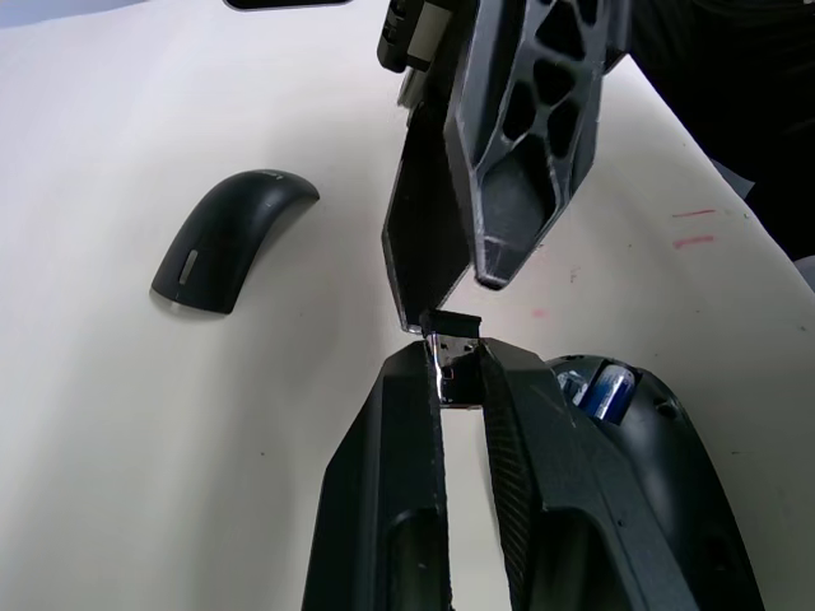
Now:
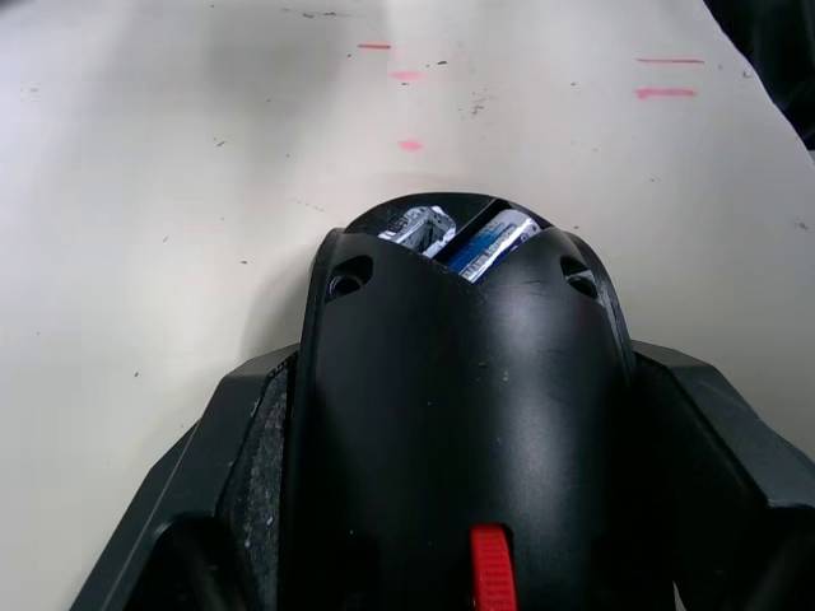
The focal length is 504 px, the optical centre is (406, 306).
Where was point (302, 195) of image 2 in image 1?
hidden
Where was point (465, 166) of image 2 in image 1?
[576, 322]
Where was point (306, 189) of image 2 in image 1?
hidden
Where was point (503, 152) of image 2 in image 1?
[597, 307]
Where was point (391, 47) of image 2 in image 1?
hidden
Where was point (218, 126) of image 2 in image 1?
hidden
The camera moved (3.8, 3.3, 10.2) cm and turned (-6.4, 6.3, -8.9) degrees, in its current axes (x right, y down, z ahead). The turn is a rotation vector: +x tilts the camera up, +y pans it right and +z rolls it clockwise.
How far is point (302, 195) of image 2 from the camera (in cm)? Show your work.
In image 1: hidden, so can't triangulate
Depth ≈ 14.2 cm
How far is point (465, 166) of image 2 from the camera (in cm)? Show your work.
In image 1: (576, 322)
Lens distortion: small
Corrected for the turn = (576, 322) rotated by (6.4, -6.3, 8.9) degrees = (516, 287)
Disparity in y = 287 − 166 = 121 px
Pixels from centre = 287 − 306 = -19 px
Depth = (focal length × move down − pixels from centre × move ahead) ÷ disparity = (504 × 3.3 − (-19) × 10.2) ÷ 121 = (1663.2 − (-193.8)) ÷ 121 = 1857 ÷ 121 = 15.3 cm
